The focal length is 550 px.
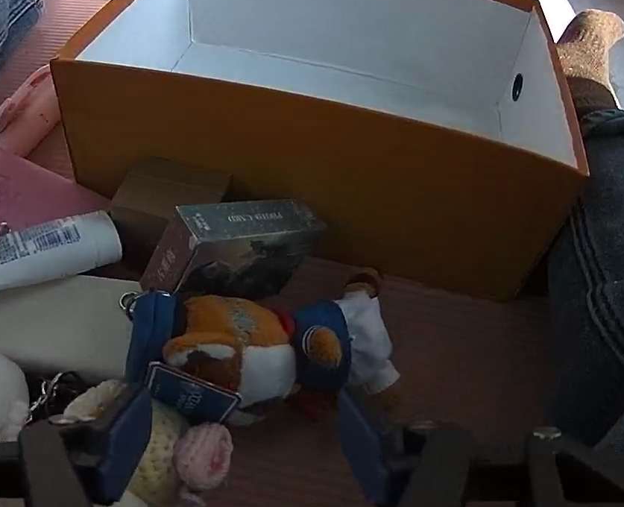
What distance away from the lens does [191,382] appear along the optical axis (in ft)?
0.715

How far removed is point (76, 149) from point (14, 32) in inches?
9.39

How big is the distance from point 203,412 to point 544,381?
20.3 cm

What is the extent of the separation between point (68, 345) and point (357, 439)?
0.206 m

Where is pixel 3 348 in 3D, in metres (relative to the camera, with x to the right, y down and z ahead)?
(-0.160, 0.050, 0.256)

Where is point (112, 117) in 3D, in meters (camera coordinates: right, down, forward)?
(-0.111, -0.077, 0.294)

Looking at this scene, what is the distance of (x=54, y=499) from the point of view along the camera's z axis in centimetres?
6.3

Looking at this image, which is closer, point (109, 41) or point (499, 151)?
point (499, 151)

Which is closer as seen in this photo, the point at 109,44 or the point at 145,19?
the point at 109,44

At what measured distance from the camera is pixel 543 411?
11.68 inches

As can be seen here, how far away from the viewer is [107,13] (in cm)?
32.0

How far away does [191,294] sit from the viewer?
0.894ft

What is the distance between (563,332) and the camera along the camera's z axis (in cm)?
26.9

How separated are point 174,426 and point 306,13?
0.351m

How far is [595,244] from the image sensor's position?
0.257m

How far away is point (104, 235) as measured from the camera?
29.3cm

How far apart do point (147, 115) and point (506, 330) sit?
0.246m

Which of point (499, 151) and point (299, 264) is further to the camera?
point (299, 264)

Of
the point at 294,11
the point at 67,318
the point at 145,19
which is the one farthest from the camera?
the point at 294,11

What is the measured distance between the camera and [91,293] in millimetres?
290

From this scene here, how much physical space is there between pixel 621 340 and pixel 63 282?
0.284 meters

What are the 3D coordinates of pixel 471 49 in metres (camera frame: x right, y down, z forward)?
(0.136, -0.169, 0.431)

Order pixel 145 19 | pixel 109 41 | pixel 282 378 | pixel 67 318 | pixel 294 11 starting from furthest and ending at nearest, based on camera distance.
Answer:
pixel 294 11 → pixel 145 19 → pixel 109 41 → pixel 67 318 → pixel 282 378
